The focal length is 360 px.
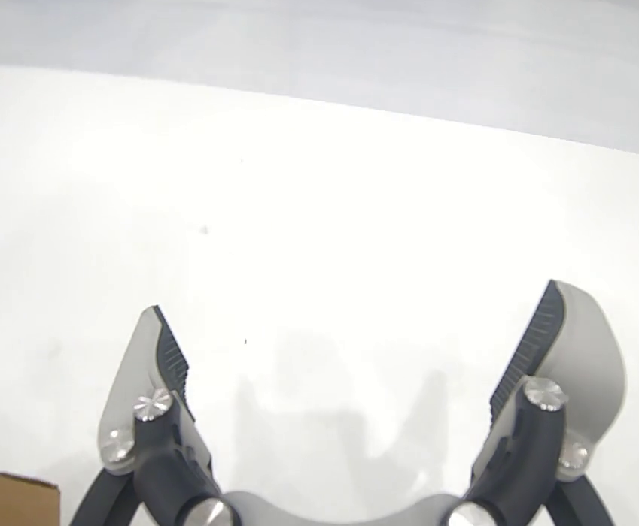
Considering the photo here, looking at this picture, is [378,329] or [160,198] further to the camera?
[160,198]

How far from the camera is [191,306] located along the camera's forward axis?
0.854ft

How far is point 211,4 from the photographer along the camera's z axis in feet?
6.756

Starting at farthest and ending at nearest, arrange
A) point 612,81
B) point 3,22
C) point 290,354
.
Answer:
point 3,22 > point 612,81 > point 290,354

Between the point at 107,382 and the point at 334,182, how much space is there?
0.233 meters

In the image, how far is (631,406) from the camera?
0.667 ft

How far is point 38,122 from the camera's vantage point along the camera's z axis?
1.310ft

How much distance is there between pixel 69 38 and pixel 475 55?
2150 millimetres

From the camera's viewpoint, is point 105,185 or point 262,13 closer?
point 105,185

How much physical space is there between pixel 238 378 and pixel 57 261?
0.618ft

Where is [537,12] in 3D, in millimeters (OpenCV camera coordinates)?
(1126, -1295, 1802)

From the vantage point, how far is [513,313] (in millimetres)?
242

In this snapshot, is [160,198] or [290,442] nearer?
[290,442]

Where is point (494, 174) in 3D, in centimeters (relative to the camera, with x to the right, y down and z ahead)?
(15.9, -8.0, 31.8)

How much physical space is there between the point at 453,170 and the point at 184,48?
196.3cm

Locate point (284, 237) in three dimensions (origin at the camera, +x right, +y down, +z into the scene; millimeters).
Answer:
(-25, -21, 290)

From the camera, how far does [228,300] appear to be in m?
0.261

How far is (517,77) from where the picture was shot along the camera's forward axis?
151.8 centimetres

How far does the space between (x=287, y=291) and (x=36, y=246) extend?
221 millimetres

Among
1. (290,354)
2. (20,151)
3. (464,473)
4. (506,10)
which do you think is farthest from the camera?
(506,10)

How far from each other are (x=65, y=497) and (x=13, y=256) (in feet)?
0.666

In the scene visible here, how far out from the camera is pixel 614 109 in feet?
4.524

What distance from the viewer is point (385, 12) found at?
1.878 meters
